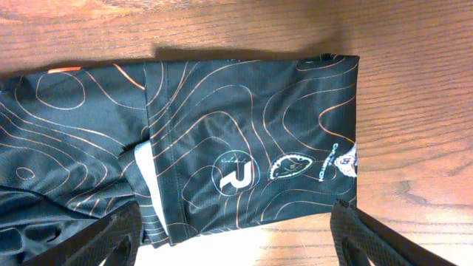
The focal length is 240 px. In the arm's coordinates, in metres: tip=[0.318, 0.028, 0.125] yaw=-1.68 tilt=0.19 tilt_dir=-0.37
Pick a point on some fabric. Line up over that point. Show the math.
Fabric: at (245, 122)
Going straight down, the gripper lands at: (228, 137)
Gap right in the image ~ 0.016 m
Gap up in the image ~ 0.013 m
Image right, in the arm's axes = (cos(yaw), sin(yaw)) = (cos(-1.68), sin(-1.68)) = (-0.109, -0.994)
Image up, in the arm's axes = (-sin(yaw), cos(yaw)) = (0.994, -0.109)
Move = gap right * image right + gap up * image up = 0.016 * (-0.109, -0.994) + 0.013 * (0.994, -0.109) = (0.011, -0.017) m
Target = tip + move = (0.318, 0.028) + (0.011, -0.017) = (0.329, 0.011) m
Length of the move = sqrt(0.011**2 + (-0.017)**2) = 0.02025 m
Lined up before the move (within 0.02 m)? 0.02025 >= 0.02, so no
